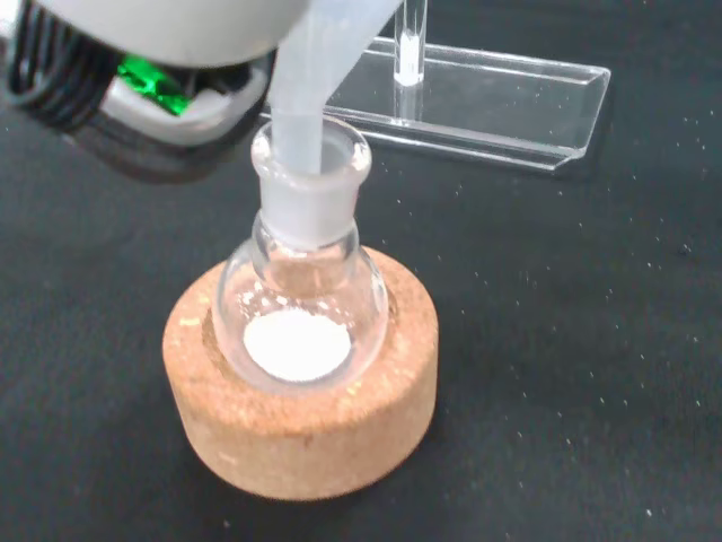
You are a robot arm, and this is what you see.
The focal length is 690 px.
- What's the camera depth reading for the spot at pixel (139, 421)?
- Approximately 21.1 centimetres
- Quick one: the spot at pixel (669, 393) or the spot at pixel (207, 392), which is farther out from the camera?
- The spot at pixel (669, 393)
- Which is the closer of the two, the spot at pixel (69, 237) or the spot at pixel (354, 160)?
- The spot at pixel (354, 160)
